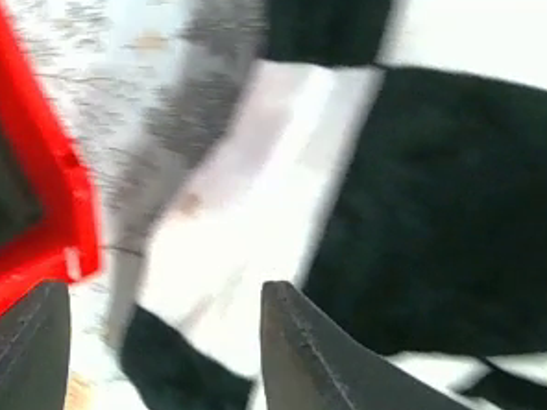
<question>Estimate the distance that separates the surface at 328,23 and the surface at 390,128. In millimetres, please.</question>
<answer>62 mm</answer>
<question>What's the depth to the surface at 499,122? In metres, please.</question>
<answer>0.337 m</answer>
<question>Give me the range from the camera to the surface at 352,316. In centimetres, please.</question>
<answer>35.5 cm</answer>
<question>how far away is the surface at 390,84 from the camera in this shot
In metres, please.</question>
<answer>0.344 m</answer>
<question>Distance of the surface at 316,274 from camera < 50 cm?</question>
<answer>Yes</answer>
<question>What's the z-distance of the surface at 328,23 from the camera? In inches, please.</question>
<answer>14.4 in</answer>
